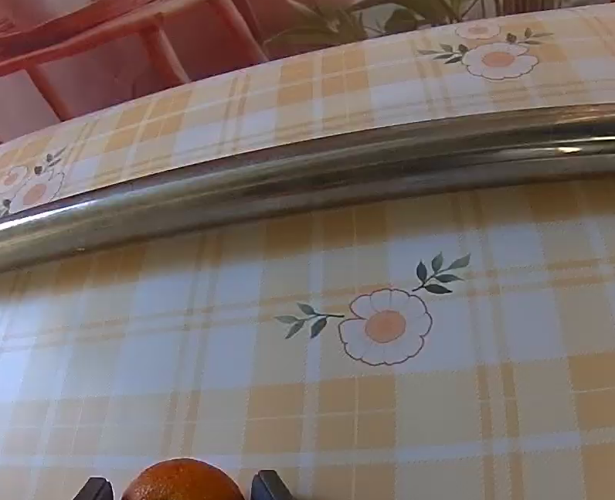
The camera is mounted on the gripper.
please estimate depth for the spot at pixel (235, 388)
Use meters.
0.191 meters
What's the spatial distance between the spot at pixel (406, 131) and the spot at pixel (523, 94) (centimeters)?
8.3 centimeters
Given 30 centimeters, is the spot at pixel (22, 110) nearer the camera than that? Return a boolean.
false
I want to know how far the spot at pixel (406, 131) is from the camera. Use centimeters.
20.9 centimeters
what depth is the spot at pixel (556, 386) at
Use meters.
0.161 meters
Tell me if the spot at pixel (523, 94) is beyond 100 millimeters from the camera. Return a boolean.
true
